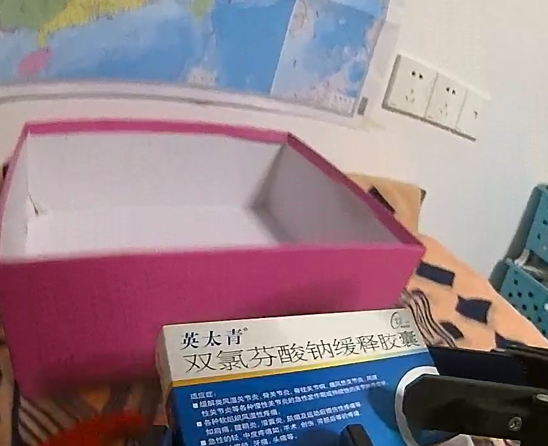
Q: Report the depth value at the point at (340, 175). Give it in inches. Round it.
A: around 15 inches
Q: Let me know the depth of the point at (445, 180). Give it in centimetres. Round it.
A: around 70 centimetres
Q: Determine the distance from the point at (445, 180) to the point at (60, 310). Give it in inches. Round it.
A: around 27 inches
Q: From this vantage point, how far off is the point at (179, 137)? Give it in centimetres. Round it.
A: around 42 centimetres
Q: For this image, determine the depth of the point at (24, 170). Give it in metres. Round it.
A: around 0.33 metres
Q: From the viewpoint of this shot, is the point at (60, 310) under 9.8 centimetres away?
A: no
